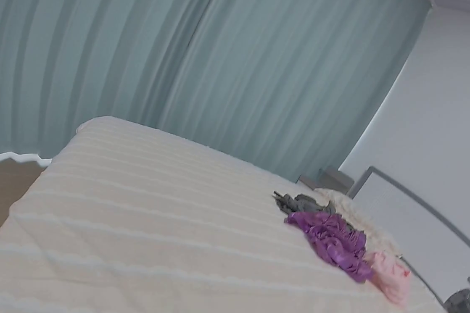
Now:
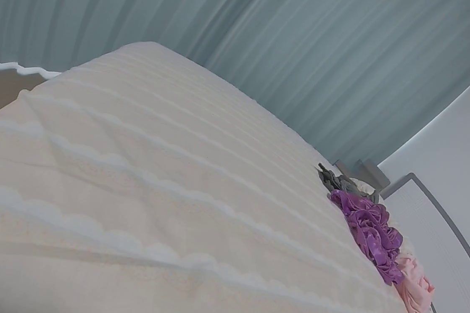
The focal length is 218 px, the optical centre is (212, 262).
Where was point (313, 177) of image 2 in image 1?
[269, 207]
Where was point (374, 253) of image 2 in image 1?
[338, 260]
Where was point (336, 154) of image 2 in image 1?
[297, 170]
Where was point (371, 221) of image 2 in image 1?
[329, 231]
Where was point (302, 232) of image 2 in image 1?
[253, 268]
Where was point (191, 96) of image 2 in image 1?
[145, 171]
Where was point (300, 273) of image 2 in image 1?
[250, 305]
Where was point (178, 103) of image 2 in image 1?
[134, 185]
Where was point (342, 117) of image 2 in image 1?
[293, 135]
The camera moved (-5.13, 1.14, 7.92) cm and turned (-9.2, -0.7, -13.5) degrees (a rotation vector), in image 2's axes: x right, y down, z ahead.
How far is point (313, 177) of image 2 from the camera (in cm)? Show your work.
Match in image 1: (269, 207)
Lens distortion: too large to triangulate
Depth: about 58.7 cm
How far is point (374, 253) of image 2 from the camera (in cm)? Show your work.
Match in image 1: (338, 260)
Lens distortion: too large to triangulate
Depth: about 48.7 cm
